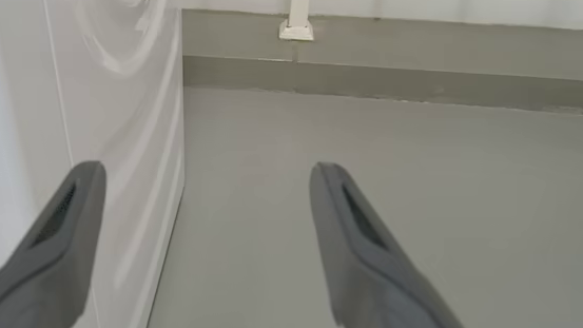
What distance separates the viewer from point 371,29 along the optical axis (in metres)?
1.279

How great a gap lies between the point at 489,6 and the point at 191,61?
0.727 meters

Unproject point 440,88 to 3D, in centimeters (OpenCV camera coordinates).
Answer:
(29.7, -15.6, 112.6)

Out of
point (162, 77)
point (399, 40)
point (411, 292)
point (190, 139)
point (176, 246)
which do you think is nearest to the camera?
point (411, 292)

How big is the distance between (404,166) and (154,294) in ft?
1.657

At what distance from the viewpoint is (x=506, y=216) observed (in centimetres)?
86.0

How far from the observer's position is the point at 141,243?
525 millimetres

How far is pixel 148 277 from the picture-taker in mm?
579

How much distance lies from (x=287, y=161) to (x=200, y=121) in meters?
0.202

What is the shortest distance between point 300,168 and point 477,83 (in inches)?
17.40

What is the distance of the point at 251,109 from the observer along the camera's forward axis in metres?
1.066

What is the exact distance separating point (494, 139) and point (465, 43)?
0.973 ft

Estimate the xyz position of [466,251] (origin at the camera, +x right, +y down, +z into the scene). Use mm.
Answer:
(238, 121, 786)

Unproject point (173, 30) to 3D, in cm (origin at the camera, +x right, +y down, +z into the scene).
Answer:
(-14.4, -16.5, 61.7)

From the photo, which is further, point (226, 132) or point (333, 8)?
point (333, 8)

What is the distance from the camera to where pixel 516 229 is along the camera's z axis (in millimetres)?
836

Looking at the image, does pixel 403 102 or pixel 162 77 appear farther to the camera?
pixel 403 102

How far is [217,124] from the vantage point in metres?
1.000

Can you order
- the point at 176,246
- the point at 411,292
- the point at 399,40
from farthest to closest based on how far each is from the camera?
the point at 399,40 > the point at 176,246 > the point at 411,292

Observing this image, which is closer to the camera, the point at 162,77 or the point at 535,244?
the point at 162,77

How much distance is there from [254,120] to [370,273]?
947 mm

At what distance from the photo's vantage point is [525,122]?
3.619 feet

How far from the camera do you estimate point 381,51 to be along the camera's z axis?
3.848 feet
